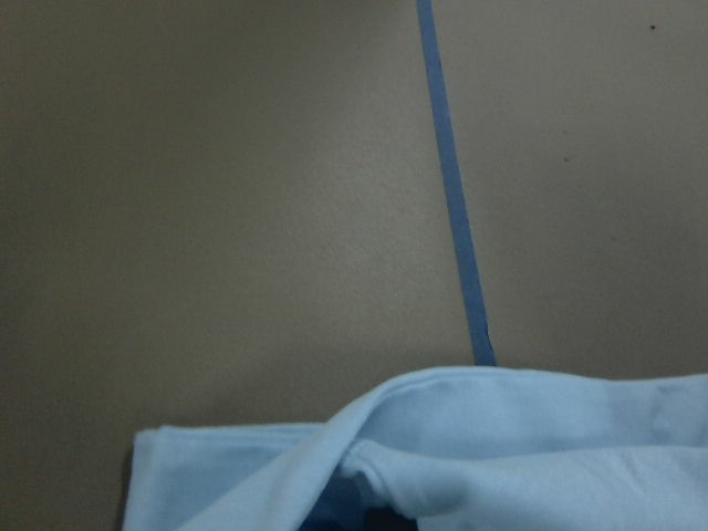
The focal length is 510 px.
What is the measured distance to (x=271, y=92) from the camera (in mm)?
251

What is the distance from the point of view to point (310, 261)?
217 mm

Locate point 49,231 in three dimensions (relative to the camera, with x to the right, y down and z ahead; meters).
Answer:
(-0.114, -0.014, 0.192)

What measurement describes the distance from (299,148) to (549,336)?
144 mm

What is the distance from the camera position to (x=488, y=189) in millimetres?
263

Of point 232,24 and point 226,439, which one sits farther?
point 232,24

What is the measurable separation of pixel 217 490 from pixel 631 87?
0.341 meters

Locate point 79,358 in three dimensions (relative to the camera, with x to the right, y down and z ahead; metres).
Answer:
(-0.095, 0.031, 0.176)

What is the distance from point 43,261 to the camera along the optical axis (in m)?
0.187

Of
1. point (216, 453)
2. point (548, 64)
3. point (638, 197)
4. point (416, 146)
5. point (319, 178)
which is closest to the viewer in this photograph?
point (216, 453)

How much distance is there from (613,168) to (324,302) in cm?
19.7

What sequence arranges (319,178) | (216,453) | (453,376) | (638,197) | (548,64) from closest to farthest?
1. (216,453)
2. (453,376)
3. (319,178)
4. (638,197)
5. (548,64)

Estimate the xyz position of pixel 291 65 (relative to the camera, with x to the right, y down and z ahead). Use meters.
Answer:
(-0.032, -0.103, 0.262)

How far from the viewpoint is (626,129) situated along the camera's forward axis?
12.44 inches

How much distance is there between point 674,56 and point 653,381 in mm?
263

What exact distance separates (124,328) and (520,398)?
6.07 inches

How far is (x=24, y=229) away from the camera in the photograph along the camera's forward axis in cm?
19.0

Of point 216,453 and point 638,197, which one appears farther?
point 638,197

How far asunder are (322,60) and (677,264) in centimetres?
22.0

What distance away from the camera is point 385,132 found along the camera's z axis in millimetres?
260

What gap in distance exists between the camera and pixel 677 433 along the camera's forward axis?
22.2 centimetres

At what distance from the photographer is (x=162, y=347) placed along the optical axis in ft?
0.608
